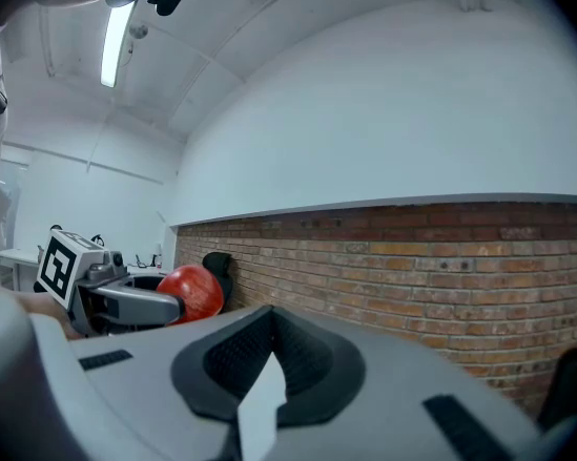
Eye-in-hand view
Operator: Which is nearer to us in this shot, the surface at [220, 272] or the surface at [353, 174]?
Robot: the surface at [353, 174]
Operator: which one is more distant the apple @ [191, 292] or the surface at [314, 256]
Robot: the surface at [314, 256]
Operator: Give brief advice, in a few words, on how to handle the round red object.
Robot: grip it gently to avoid bruising
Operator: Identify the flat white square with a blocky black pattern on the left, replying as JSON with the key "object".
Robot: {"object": "fiducial marker"}
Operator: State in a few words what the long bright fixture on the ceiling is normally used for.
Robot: lighting the room
